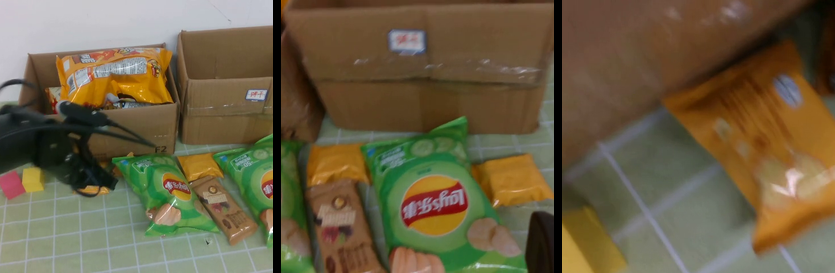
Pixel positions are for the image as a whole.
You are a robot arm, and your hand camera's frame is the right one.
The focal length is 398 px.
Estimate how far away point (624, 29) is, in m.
0.119
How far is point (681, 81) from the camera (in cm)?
18.9
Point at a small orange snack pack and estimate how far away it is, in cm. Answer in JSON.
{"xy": [781, 159], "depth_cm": 18.4}
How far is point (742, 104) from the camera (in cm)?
18.7
